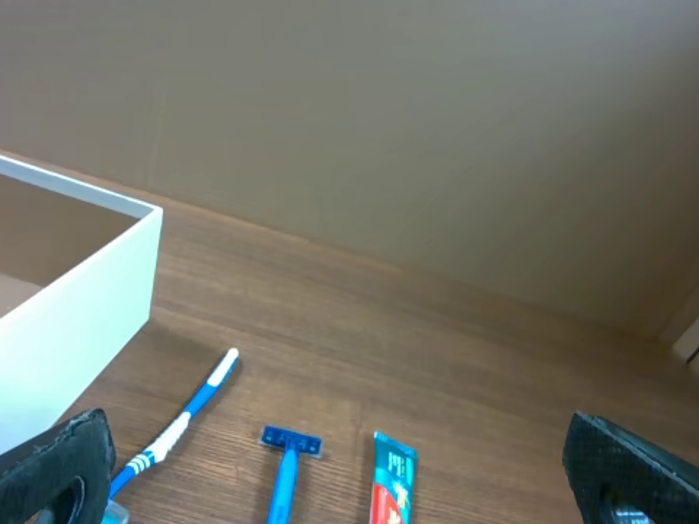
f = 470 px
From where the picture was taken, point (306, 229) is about 0.626 m away.
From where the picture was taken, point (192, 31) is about 0.520 m away.
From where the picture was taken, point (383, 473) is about 0.309 m away.
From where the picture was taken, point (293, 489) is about 0.276 m away.
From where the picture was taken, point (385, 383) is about 0.413 m away.
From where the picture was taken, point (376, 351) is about 0.452 m away.
